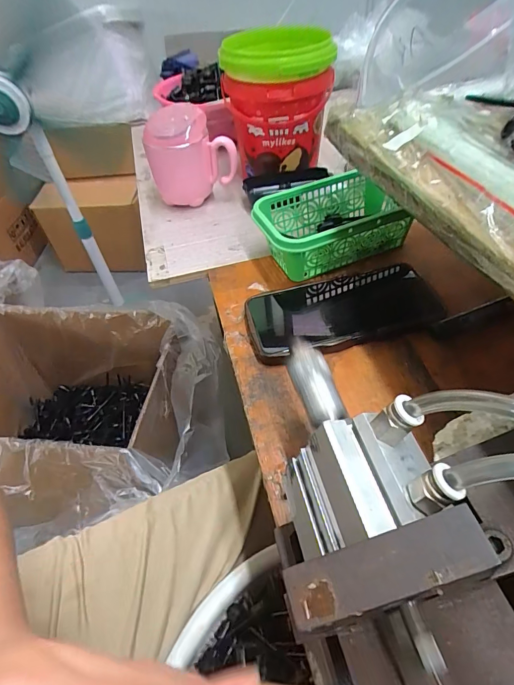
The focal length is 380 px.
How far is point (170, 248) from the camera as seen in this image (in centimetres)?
44.8

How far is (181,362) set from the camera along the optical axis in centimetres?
66.0

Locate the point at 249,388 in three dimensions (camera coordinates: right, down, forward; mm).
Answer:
(-6, 37, 307)

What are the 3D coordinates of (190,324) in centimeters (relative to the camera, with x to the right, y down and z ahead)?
(-12.4, -3.4, 71.1)

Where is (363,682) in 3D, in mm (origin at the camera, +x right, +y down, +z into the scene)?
(47, 150, 168)

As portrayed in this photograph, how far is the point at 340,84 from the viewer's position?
78.5 cm

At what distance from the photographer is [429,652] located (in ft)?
0.458

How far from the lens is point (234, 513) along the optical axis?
40.6cm

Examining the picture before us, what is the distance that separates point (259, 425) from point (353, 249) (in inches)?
8.02

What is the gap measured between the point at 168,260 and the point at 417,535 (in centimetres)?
37.9

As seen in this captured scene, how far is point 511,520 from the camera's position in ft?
0.590

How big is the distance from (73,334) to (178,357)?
29.9 centimetres

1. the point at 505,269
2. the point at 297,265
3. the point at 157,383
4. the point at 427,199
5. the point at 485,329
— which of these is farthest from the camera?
the point at 157,383

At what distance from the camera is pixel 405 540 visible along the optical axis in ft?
0.433

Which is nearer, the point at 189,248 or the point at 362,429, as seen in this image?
the point at 362,429

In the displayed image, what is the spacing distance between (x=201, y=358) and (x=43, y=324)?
16.22 inches

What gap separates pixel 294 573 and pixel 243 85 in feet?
1.580

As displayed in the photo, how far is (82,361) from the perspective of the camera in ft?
2.977

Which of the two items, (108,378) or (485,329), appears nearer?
(485,329)

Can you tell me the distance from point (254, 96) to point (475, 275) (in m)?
0.306

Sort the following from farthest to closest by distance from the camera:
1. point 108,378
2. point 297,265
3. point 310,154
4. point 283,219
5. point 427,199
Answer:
point 108,378 → point 310,154 → point 283,219 → point 297,265 → point 427,199

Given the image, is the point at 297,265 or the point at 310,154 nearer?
the point at 297,265

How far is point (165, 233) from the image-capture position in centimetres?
46.7
